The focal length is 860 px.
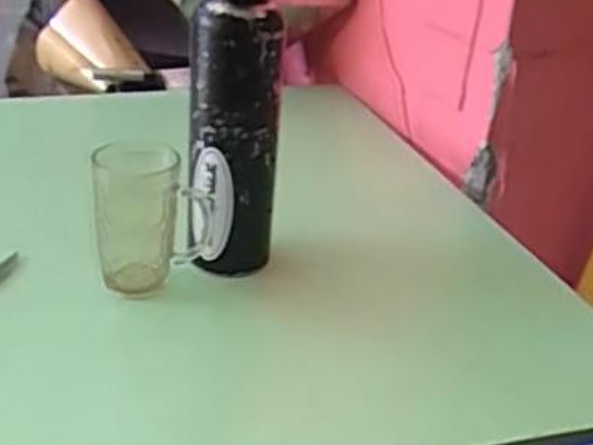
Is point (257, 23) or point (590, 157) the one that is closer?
point (257, 23)

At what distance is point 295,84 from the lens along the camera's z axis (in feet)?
4.246

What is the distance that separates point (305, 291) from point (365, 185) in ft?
1.720

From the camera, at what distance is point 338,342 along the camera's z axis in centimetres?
80.6

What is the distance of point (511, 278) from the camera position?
0.825 meters

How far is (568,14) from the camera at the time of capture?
94.1 centimetres

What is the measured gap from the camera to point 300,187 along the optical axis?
129.5 centimetres

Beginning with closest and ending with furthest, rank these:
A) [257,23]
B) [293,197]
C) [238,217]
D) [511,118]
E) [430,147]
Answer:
[257,23] < [238,217] < [511,118] < [430,147] < [293,197]

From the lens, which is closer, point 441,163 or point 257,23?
point 257,23

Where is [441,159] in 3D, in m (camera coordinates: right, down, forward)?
(0.193, -0.085, 1.161)

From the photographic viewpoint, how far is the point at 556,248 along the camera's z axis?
3.765 ft

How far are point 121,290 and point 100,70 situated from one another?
60.0 centimetres

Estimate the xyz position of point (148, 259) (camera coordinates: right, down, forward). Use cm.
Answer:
(-13.4, 3.3, 77.2)

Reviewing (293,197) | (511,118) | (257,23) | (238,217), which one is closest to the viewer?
(257,23)

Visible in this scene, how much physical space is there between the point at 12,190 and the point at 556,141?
72.1 cm

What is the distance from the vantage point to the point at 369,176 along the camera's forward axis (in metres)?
1.324

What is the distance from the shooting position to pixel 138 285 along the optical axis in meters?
0.793

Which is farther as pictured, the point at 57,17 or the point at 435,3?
the point at 57,17

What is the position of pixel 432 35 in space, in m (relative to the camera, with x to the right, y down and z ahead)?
(0.191, -0.264, 1.228)

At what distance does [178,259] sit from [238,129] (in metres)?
0.132

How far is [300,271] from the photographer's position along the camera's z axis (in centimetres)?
83.6

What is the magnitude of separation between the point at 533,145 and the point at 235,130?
17.51 inches

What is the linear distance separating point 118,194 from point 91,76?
0.613 m
